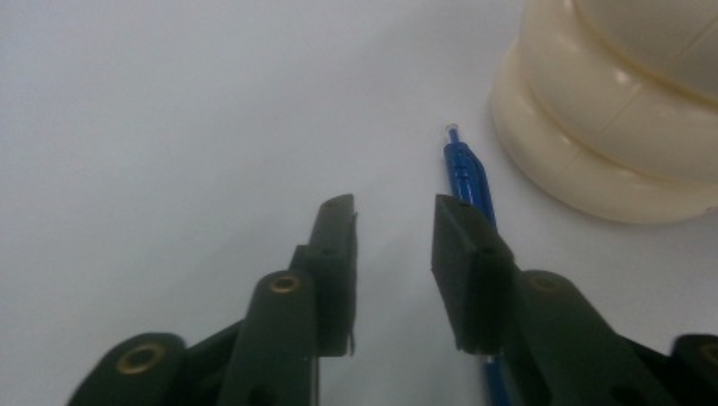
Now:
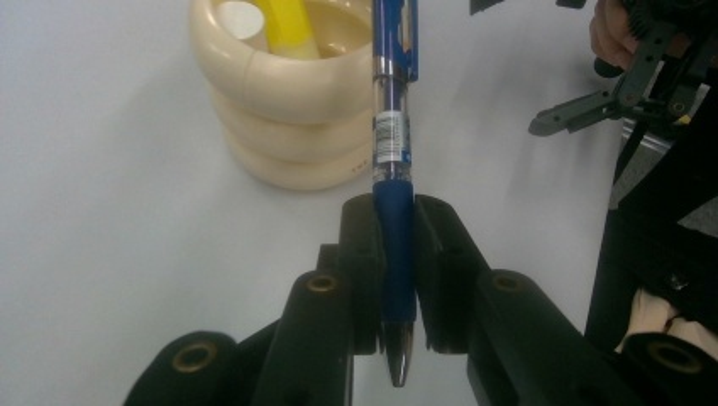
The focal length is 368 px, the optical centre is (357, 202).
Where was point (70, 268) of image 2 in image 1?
[267, 238]
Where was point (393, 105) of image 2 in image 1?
moved
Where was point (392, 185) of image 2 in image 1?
moved
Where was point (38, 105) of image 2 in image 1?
[268, 33]
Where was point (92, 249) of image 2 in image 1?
[296, 221]
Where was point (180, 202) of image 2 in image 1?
[414, 189]
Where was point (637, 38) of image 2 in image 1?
out of view
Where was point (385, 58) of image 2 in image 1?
out of view
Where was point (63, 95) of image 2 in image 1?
[296, 26]
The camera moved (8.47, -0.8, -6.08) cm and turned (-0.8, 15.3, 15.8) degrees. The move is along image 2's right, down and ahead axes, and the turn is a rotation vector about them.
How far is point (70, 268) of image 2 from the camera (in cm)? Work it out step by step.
Match in image 1: (267, 238)
Lens distortion: small
Corrected for the turn = (267, 238) rotated by (0.8, -15.3, -15.8) degrees = (169, 276)
Shift in x = 169 − 70 = 99 px
Pixels from centre = 169 − 357 = -188 px
Depth = (focal length × move right − pixels from centre × move ahead) ÷ shift = (368 × 8.47 − (-188) × (-6.08)) ÷ 99 = (3116.96 − 1143.04) ÷ 99 = 1973.92 ÷ 99 = 19.9 cm
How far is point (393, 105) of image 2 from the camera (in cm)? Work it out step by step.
Match in image 1: it moved, so can't triangulate
Depth ≈ 9.7 cm
